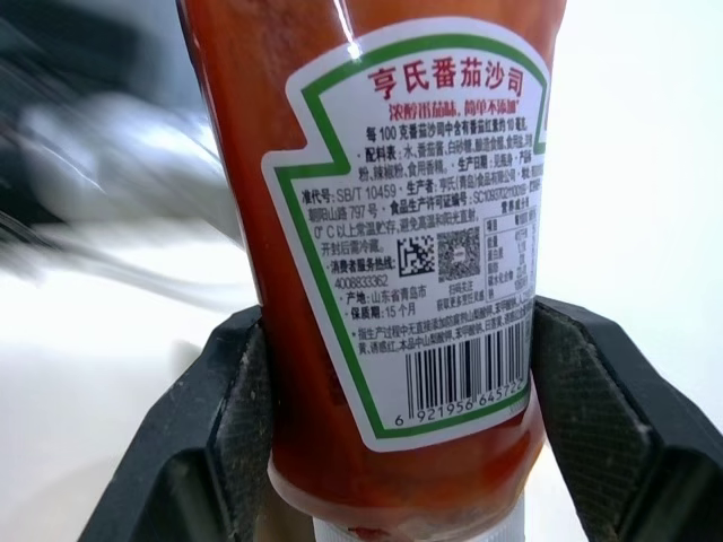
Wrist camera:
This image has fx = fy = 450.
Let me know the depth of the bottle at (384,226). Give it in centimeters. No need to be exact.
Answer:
6 cm.
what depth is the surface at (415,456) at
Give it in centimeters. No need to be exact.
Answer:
8 cm.
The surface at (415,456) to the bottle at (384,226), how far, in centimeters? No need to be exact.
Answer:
4 cm.
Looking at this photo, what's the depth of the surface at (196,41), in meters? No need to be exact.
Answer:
0.07 m.
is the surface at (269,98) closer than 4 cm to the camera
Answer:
No.
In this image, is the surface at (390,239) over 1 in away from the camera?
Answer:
Yes.
